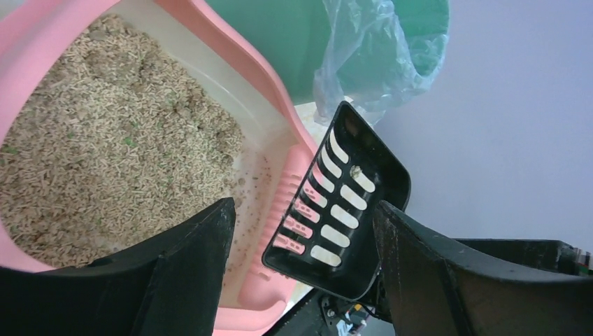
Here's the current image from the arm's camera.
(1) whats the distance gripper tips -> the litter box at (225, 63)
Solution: 0.256 meters
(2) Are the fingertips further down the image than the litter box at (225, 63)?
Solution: yes
